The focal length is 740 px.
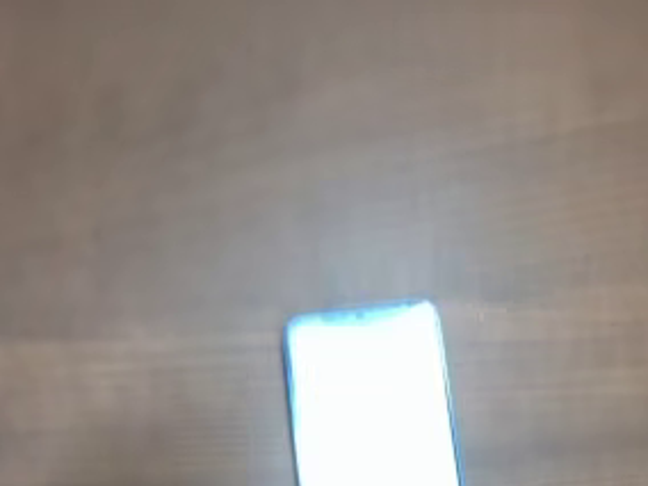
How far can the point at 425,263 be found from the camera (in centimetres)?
38.2

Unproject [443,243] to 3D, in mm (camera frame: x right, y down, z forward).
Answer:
(63, 0, 386)

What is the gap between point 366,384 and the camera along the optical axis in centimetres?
35.9

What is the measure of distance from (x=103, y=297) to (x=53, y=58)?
0.129m

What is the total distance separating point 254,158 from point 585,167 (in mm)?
183

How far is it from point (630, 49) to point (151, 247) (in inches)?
11.79

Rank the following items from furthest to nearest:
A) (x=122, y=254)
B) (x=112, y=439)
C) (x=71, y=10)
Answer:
(x=71, y=10) → (x=122, y=254) → (x=112, y=439)

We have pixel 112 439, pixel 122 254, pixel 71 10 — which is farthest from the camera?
pixel 71 10

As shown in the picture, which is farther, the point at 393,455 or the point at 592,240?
the point at 592,240

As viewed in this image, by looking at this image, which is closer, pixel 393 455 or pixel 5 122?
pixel 393 455

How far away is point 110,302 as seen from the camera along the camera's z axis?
361mm

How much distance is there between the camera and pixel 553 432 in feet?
1.181

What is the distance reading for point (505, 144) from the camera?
1.338ft

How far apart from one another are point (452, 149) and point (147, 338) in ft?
0.614

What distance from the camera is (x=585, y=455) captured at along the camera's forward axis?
35.8 centimetres

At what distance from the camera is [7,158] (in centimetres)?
37.8

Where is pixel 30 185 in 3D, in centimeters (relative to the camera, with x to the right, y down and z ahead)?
(-14.0, -2.7, 37.5)

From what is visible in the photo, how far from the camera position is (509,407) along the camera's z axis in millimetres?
362

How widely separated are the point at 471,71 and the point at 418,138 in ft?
0.175

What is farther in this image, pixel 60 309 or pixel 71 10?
pixel 71 10

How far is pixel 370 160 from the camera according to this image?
0.397 meters

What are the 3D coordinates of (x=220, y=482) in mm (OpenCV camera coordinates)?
(-47, 111, 340)

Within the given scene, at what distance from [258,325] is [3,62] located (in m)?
0.184
